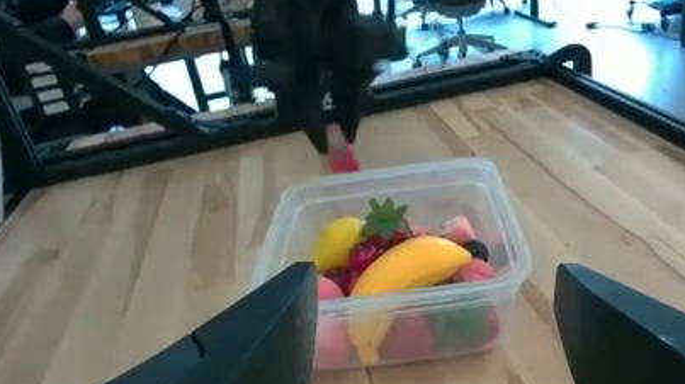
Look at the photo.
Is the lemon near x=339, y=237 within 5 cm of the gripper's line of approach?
no
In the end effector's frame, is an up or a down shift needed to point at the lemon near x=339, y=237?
down
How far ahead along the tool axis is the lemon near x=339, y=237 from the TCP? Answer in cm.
roughly 28.7 cm
